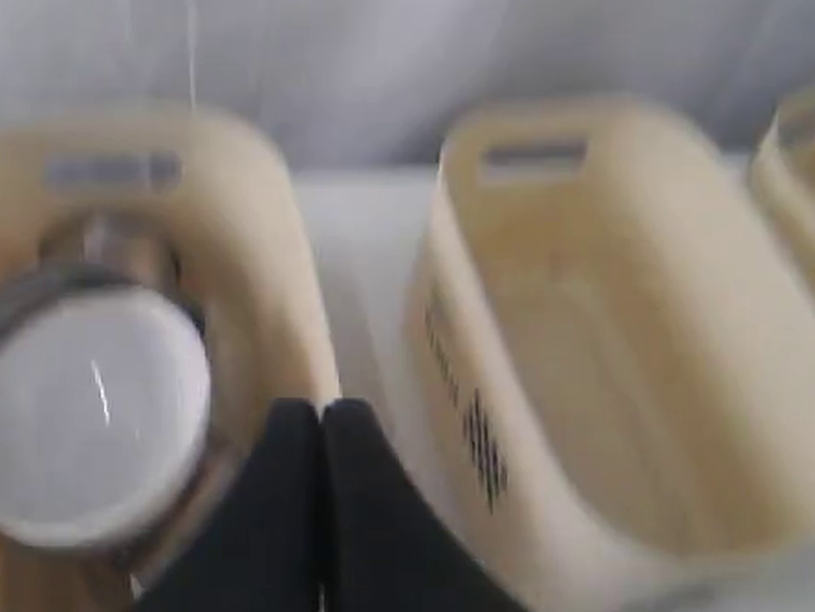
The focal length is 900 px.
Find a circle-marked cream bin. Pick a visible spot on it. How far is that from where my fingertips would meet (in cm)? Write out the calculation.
Where the fingertips would meet: pixel (319, 465), depth: about 12.0 cm
Circle-marked cream bin: pixel (652, 422), depth: about 58.1 cm
Forward = object depth - fingertip depth = 58.1 - 12.0 = 46.1 cm
Right of the fingertips: about 22.0 cm
Down from the fingertips: about 9.4 cm
Total distance = sqrt(forward^2 + right^2 + down^2) = sqrt(46.1^2 + 22.0^2 + 9.4^2) = 51.9 cm
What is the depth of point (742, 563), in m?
0.415
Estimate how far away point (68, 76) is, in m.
0.635
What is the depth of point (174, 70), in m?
0.648
